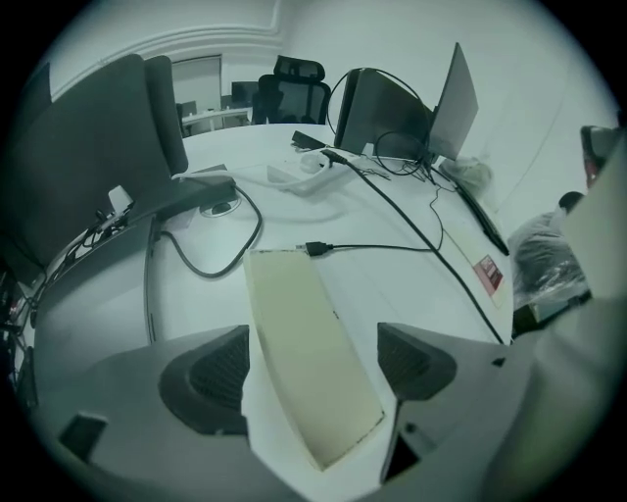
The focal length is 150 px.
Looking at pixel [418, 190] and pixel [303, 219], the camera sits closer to pixel [303, 219].
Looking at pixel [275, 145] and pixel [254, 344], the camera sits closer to pixel [254, 344].
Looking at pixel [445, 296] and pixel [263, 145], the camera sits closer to pixel [445, 296].
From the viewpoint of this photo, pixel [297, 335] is 97 mm away.
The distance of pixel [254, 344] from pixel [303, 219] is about 165 mm.
